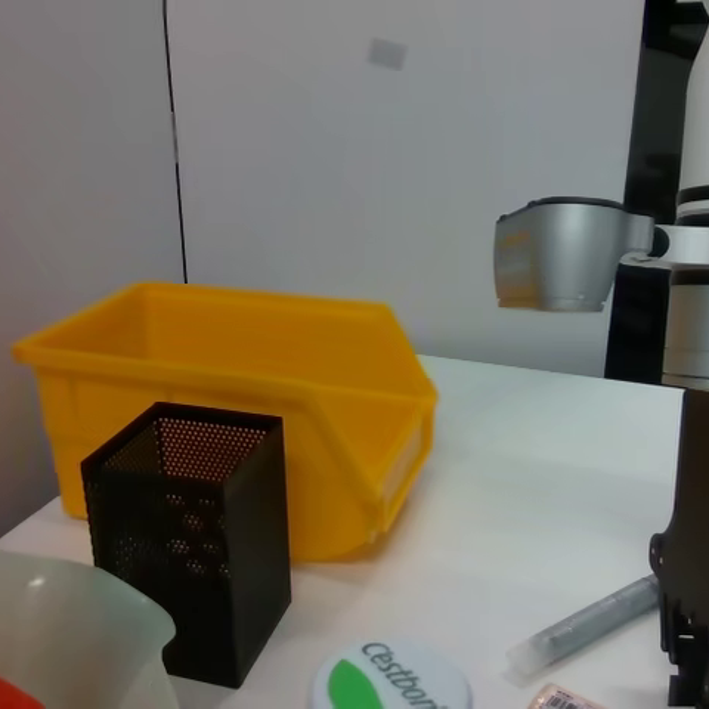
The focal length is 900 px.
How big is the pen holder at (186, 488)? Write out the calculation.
Actual size ≈ 13.2 cm
Opposite edges: (180, 405), (193, 678)
Apparent size = √((193 − 180)² + (678 − 405)²) = 273 px
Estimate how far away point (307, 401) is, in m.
0.46
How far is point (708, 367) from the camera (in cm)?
32.7
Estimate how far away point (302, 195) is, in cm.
81.9
